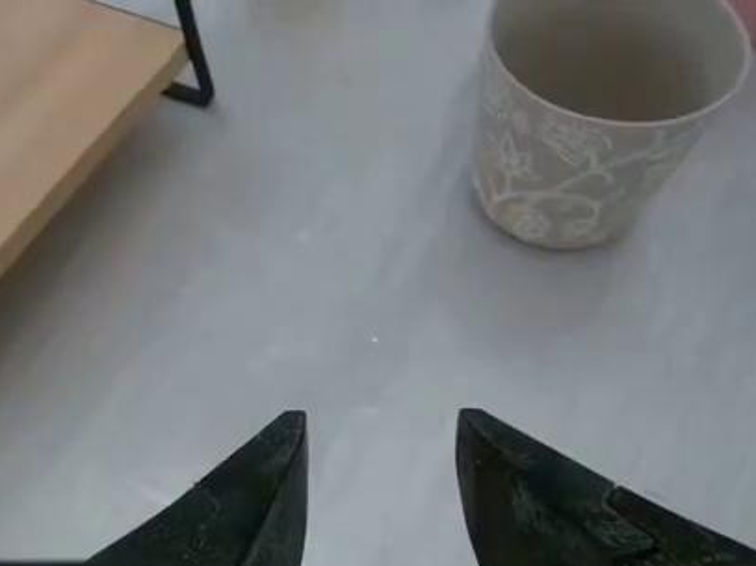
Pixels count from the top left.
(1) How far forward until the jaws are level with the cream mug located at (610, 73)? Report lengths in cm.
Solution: 22.6 cm
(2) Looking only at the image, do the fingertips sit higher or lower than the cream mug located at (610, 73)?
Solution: lower
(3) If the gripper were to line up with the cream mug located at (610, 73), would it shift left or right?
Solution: right
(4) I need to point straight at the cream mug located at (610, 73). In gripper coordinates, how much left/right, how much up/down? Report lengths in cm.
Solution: right by 13.0 cm and up by 7.9 cm
